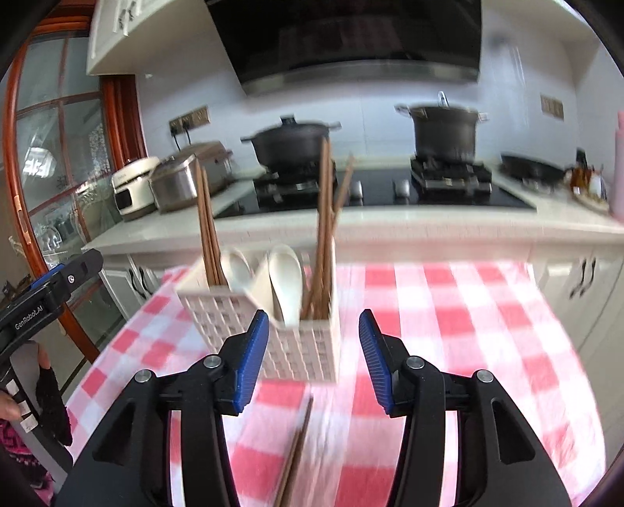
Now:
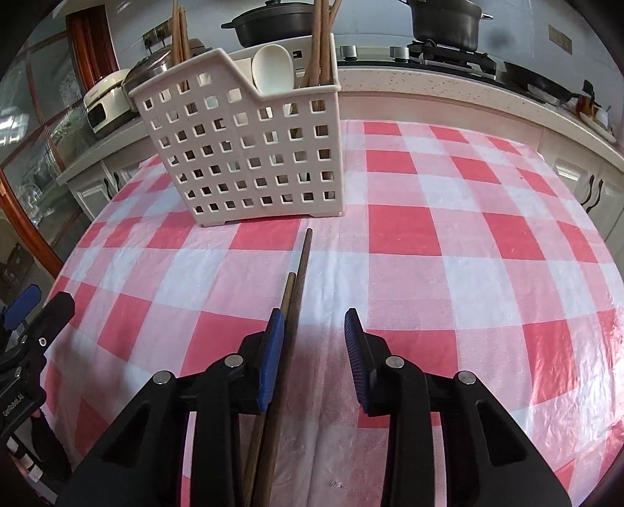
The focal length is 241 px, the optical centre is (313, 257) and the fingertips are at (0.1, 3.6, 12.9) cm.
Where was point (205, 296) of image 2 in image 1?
[238, 434]
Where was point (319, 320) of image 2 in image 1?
[313, 459]
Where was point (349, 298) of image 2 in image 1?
[334, 447]
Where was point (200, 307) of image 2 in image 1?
[235, 440]
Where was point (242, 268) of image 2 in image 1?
[265, 417]
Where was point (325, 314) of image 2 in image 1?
[318, 456]
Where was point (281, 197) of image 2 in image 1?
[292, 373]
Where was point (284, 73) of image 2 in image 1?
[294, 280]
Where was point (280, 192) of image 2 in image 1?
[292, 371]
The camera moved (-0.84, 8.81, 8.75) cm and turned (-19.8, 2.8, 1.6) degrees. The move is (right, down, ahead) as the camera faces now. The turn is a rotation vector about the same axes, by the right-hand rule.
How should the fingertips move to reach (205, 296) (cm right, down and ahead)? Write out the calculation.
Match in image 1: (238, 434)
Lens distortion: too large to triangulate
Depth: about 16.6 cm
Right of the camera: about -8.1 cm
Down from the camera: about 2.9 cm
From the fingertips = (right, down, depth) - fingertips = (-8.1, 2.9, 16.6) - (0.1, 3.6, 12.9) = (-8.2, -0.7, 3.7) cm
Is that point where the fingertips would close? no
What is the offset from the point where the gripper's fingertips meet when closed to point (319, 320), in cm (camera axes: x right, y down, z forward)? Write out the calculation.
Match in image 1: (313, 459)
Lens distortion: too large to triangulate
Depth: about 14.3 cm
Right of the camera = (x - centre x) * depth / focal length = (319 - 313) * 14.3 / 241 = 0.4 cm
Down from the camera = (y - centre y) * depth / focal length = (320 - 257) * 14.3 / 241 = 3.7 cm
From the fingertips = (right, down, depth) - fingertips = (0.4, 3.7, 14.3) - (0.1, 3.6, 12.9) = (0.3, 0.1, 1.4) cm
Is that point where the fingertips would close? maybe
